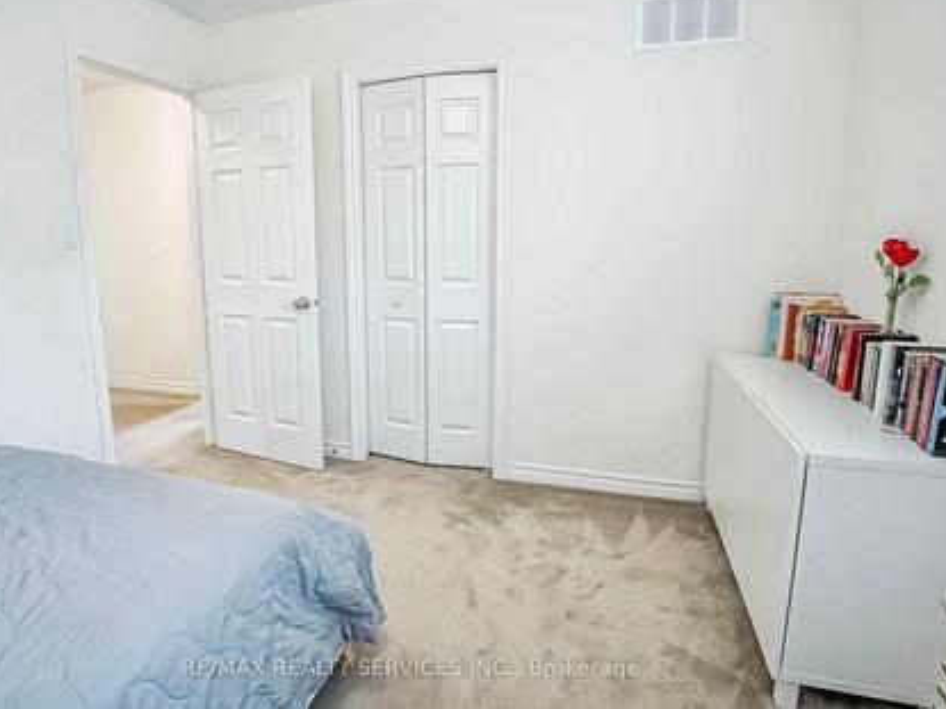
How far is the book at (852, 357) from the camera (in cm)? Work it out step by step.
Edges: (867, 321), (835, 388)
Actual size ≈ 23.4 cm
Apparent size = √((867 - 835)² + (388 - 321)²) = 74 px
Focal length ≈ 540 px
Distance from the camera = focal length · actual size / apparent size = 540 · 23.4 / 74 = 170.8 cm
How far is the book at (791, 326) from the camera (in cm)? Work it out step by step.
Edges: (780, 310), (847, 310)
Actual size ≈ 26.4 cm
Apparent size = 847 - 780 = 67 px
Distance from the camera = focal length · actual size / apparent size = 540 · 26.4 / 67 = 212.8 cm
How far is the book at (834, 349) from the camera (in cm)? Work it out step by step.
Edges: (853, 317), (826, 381)
Actual size ≈ 23.7 cm
Apparent size = √((853 - 826)² + (381 - 317)²) = 69 px
Distance from the camera = focal length · actual size / apparent size = 540 · 23.7 / 69 = 185.5 cm
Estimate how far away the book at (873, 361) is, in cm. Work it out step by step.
Edges: (901, 331), (853, 399)
Actual size ≈ 24.6 cm
Apparent size = √((901 - 853)² + (399 - 331)²) = 83 px
Distance from the camera = focal length · actual size / apparent size = 540 · 24.6 / 83 = 160.0 cm
